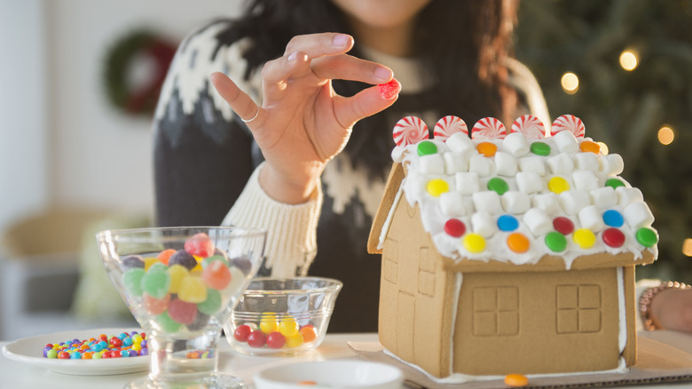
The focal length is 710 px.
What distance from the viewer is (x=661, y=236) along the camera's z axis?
208 centimetres

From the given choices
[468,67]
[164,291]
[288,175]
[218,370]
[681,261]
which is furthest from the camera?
[681,261]

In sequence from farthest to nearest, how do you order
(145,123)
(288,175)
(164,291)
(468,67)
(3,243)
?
(145,123) → (3,243) → (468,67) → (288,175) → (164,291)

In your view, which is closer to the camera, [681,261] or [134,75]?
[681,261]

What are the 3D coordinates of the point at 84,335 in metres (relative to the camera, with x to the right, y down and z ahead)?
(-0.28, 0.15, 0.77)

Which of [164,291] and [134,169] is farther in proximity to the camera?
[134,169]

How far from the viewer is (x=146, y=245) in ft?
1.87

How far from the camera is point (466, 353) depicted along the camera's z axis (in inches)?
24.2

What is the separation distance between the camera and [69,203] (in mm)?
3578

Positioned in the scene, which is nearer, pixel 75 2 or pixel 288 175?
pixel 288 175

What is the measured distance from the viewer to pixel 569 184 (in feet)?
2.12

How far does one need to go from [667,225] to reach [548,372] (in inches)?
67.0

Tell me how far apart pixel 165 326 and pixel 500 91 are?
3.42 feet

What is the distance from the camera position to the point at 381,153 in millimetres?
1287

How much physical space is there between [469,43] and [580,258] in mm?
902

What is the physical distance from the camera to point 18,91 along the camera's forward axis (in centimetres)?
346

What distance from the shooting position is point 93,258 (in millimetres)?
2793

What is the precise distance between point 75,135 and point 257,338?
3.12 metres

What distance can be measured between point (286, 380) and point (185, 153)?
2.35 ft

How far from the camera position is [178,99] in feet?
4.00

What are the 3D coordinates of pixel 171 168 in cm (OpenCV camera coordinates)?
(-29, -4, 120)

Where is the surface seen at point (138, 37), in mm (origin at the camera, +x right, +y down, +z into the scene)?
(-1022, -773, 3506)

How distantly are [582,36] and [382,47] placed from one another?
3.47 feet
